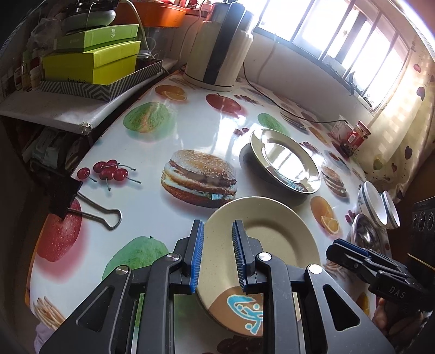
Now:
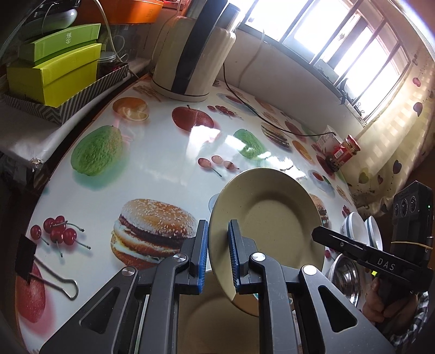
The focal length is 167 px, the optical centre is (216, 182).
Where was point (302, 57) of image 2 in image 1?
[311, 53]
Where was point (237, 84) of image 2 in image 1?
[256, 80]
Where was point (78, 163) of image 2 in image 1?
[130, 124]
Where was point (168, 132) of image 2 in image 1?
[204, 110]
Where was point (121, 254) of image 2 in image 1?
[170, 187]
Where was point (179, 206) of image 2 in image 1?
[219, 157]
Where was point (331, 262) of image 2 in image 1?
[350, 224]
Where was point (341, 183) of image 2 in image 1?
[356, 167]
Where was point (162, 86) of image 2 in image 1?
[195, 78]
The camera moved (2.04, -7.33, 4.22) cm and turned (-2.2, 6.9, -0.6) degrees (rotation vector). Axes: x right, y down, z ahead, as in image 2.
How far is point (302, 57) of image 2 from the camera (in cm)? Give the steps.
Match in image 1: (311, 53)
Lens distortion: too large to triangulate
Estimated depth ≈ 40.7 cm
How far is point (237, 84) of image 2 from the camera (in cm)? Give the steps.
Match in image 1: (256, 80)
Lens distortion: too large to triangulate
Estimated depth ≈ 50.8 cm
